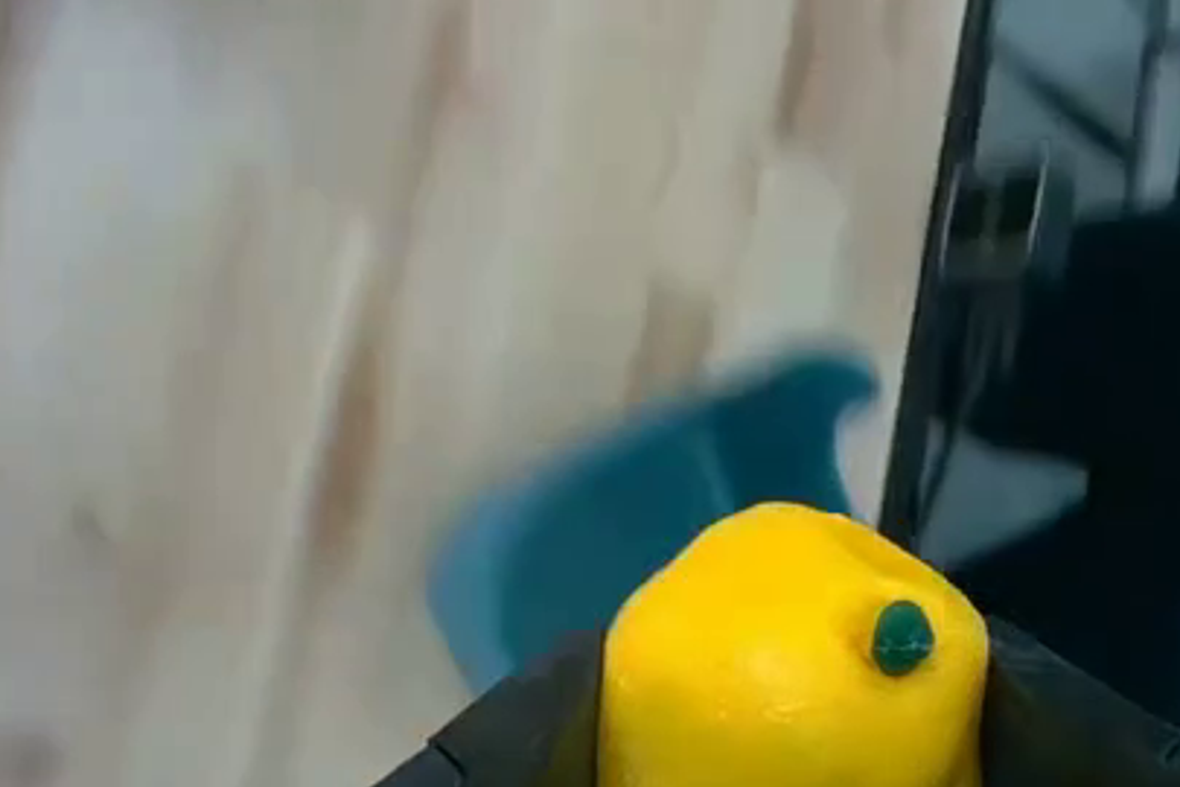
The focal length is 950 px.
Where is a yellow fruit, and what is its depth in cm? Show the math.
Location: (788, 762)
Edge pixels: (600, 754), (976, 760)
Apparent size = sqrt((976 - 600)^2 + (760 - 754)^2) = 376 px
Actual size ≈ 3.6 cm
Depth = focal length * actual size / apparent size = 950 * 3.6 / 376 = 9.1 cm
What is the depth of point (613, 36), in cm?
31.9
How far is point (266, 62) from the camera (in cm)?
25.5
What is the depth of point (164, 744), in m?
0.244
